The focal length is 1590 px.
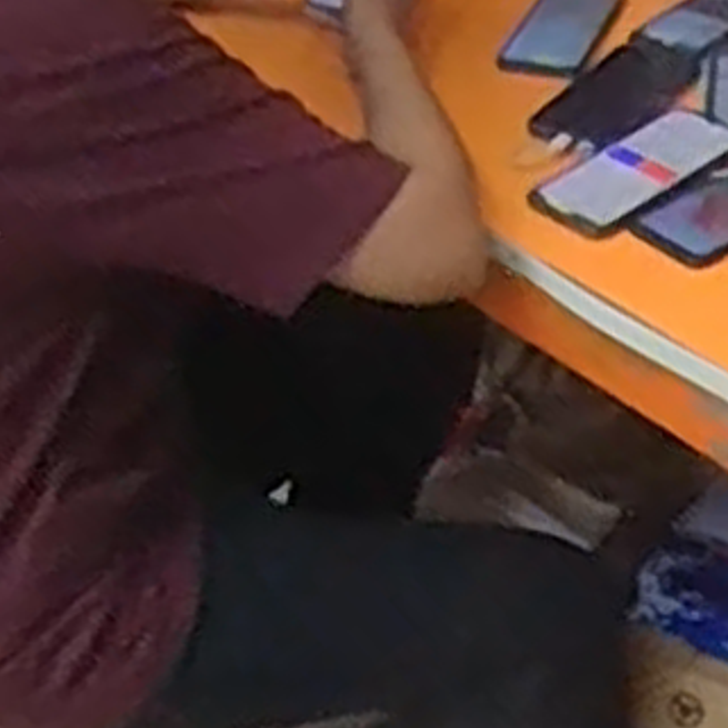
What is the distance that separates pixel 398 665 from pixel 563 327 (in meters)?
0.56

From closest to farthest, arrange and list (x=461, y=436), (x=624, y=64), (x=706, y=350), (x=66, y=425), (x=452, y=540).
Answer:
(x=706, y=350) → (x=66, y=425) → (x=624, y=64) → (x=452, y=540) → (x=461, y=436)

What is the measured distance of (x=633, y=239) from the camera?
1.11m

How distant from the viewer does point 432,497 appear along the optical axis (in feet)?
5.43

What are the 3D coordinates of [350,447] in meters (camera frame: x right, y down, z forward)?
(-0.011, 0.073, 1.386)

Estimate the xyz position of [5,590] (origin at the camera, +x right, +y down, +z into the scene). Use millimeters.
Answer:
(-253, 162, 1165)

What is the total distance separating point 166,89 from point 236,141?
55mm

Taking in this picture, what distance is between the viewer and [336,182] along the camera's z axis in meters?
1.07

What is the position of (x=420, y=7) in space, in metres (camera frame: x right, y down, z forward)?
(0.047, -0.291, 1.311)

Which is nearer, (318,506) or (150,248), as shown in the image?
(150,248)

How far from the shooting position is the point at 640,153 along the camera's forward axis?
1176 mm

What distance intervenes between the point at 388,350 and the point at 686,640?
0.38 metres

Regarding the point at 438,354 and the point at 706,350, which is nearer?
the point at 706,350

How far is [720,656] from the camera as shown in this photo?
1.35m

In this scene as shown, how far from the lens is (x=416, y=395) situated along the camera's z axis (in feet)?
4.49

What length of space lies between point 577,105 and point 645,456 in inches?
17.72

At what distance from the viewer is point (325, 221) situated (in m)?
1.08

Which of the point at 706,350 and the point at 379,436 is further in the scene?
the point at 379,436

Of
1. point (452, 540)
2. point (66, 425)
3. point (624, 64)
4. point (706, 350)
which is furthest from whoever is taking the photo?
point (452, 540)

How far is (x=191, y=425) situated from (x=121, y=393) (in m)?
0.06

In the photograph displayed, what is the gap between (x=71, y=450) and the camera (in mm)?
1148

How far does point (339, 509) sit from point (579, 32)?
471 millimetres

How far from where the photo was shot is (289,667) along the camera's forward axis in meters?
1.52
